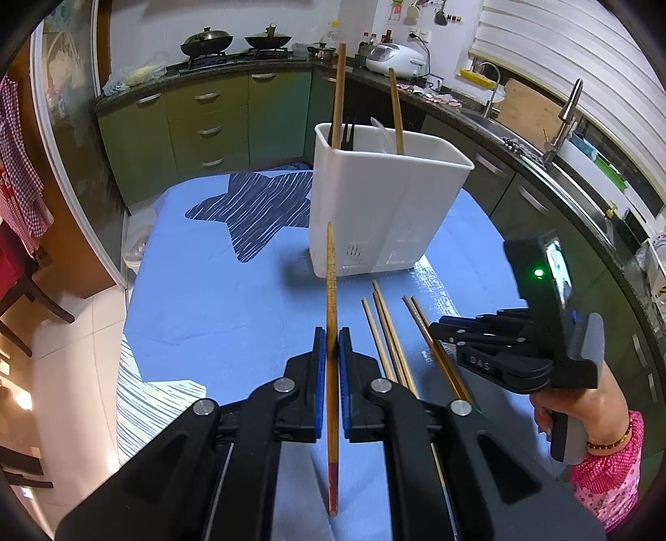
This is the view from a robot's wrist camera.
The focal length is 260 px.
**Question:** Give the 3D distance separating pixel 480,281 and pixel 402,331. (in cm)
**Answer:** 16.1 centimeters

**Question:** Give the 3D distance separating pixel 390,135 and pixel 269,284. (in cm)
**Answer:** 20.2 centimeters

**Question:** Give the 3D distance separating pixel 422,356 and pixel 159,273. (in cm)
**Answer:** 31.9 centimeters

**Question:** Is the camera closer to pixel 269,284 than to pixel 480,281?
**Answer:** yes

